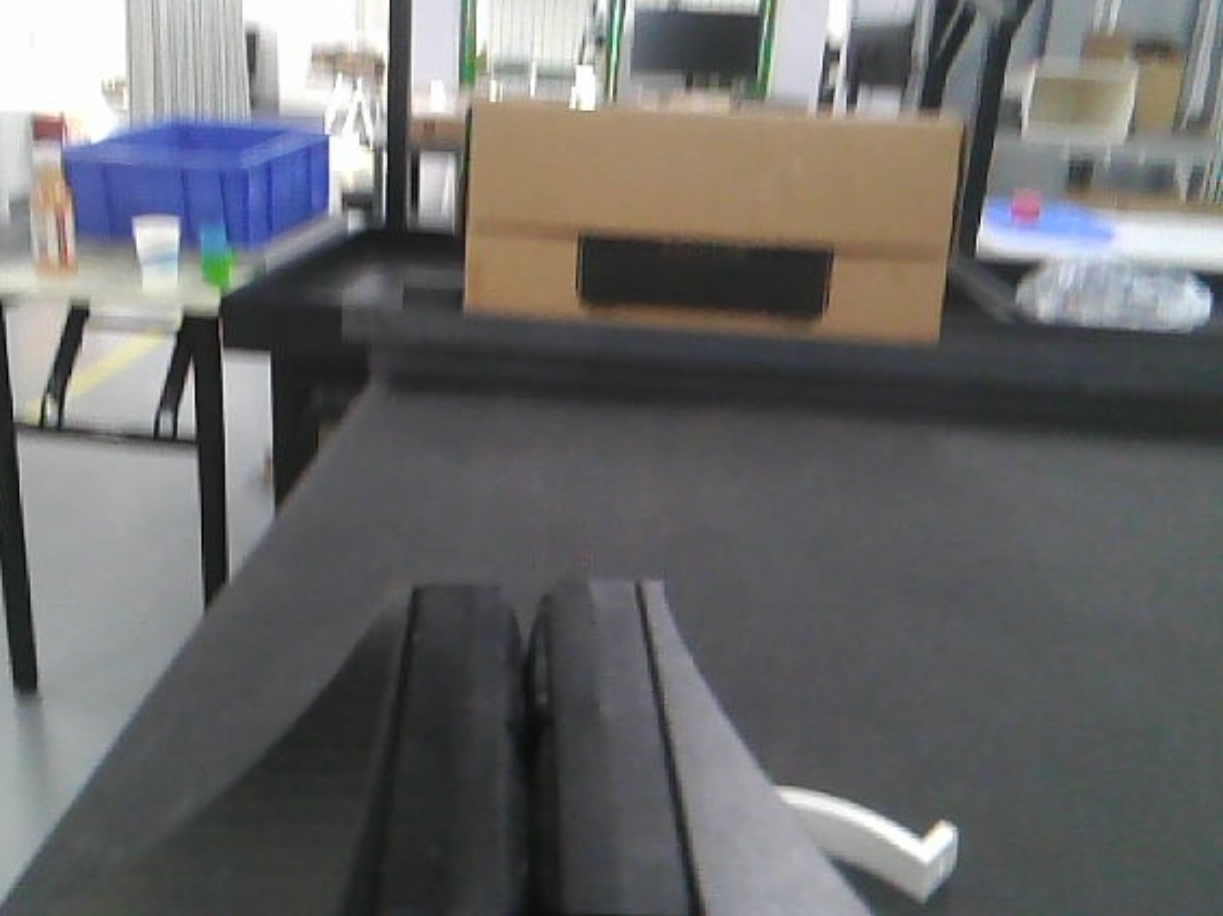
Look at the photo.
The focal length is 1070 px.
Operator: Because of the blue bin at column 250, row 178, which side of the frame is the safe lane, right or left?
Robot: right
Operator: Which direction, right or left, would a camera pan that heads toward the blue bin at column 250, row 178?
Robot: left
